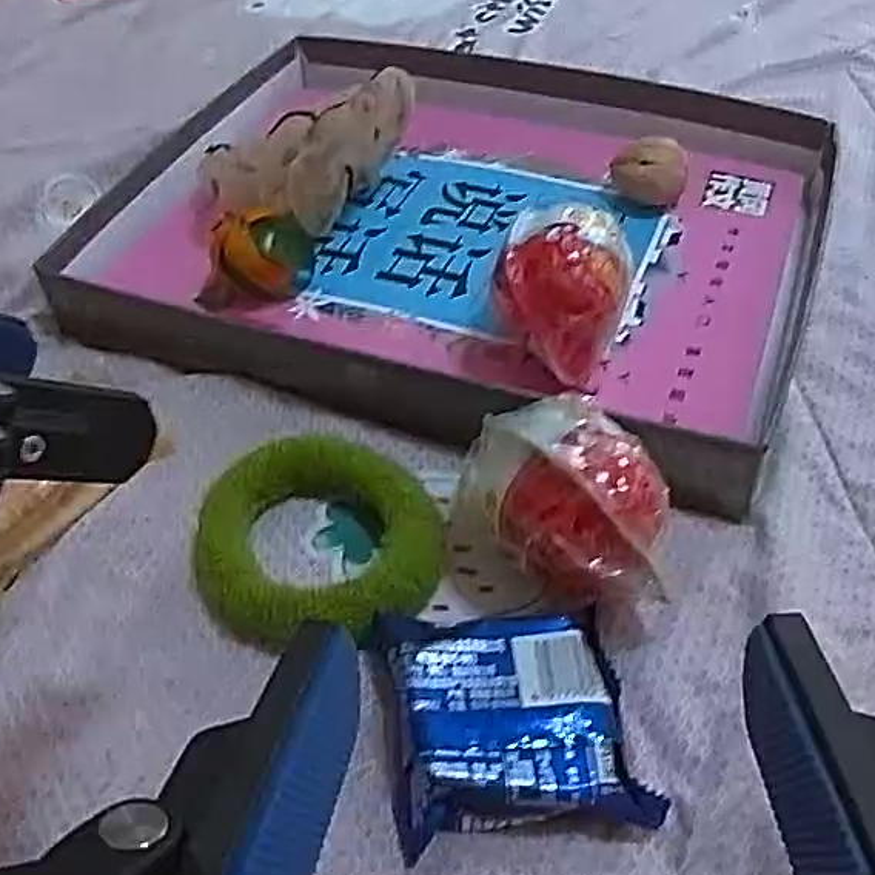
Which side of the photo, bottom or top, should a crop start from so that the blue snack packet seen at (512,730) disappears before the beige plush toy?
Bottom
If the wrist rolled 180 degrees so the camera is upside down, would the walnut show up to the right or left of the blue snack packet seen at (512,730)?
Left
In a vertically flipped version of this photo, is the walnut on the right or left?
Right
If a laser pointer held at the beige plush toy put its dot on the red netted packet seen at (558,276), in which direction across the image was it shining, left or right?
Right
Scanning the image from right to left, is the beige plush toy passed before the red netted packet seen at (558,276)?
No
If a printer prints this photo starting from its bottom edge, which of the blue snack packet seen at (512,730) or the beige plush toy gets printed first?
The blue snack packet
